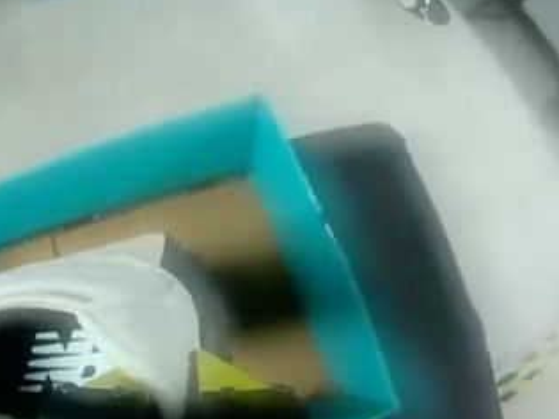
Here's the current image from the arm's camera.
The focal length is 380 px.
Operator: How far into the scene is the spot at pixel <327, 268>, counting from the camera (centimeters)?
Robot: approx. 31.2cm
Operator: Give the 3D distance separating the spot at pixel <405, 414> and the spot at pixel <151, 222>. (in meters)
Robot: approx. 0.391m
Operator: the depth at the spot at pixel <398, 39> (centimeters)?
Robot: approx. 174.0cm
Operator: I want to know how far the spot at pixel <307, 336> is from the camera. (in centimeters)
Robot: approx. 39.8cm
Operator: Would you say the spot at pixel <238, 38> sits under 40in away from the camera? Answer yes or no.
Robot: no
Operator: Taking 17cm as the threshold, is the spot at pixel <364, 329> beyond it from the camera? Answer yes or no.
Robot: yes
